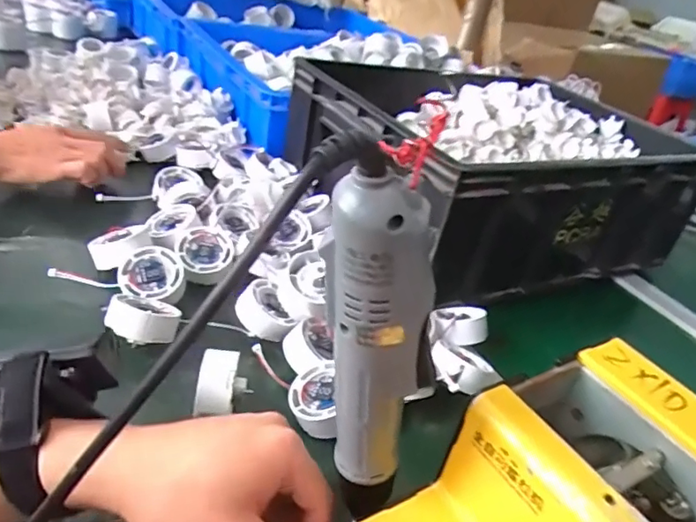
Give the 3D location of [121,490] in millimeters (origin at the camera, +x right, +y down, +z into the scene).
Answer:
(-105, 107, 262)

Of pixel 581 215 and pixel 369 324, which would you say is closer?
pixel 369 324

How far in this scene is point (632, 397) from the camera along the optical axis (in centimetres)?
29.3

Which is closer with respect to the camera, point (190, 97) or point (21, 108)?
point (21, 108)

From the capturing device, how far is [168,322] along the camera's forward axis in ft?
1.464

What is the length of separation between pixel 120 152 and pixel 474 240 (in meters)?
0.474

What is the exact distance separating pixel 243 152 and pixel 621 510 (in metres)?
0.665

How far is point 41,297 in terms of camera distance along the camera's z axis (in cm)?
51.0

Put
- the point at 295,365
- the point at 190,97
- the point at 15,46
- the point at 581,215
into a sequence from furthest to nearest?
1. the point at 15,46
2. the point at 190,97
3. the point at 581,215
4. the point at 295,365

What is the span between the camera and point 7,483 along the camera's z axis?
0.268 m

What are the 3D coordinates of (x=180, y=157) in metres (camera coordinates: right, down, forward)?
(-0.226, -0.140, 0.759)

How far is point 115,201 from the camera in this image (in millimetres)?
647

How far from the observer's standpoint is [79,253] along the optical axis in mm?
547

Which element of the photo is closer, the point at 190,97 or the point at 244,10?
the point at 190,97

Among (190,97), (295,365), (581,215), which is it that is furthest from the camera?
(190,97)

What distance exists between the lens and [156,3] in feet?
4.100

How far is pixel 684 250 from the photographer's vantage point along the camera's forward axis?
103.0cm

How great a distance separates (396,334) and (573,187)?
41.5 centimetres

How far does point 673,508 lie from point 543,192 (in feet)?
1.087

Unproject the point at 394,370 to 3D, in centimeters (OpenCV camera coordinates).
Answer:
(2.0, 4.7, 23.8)

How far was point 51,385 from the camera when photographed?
288mm

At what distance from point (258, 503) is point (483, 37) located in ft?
4.454

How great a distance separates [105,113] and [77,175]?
21.2 cm
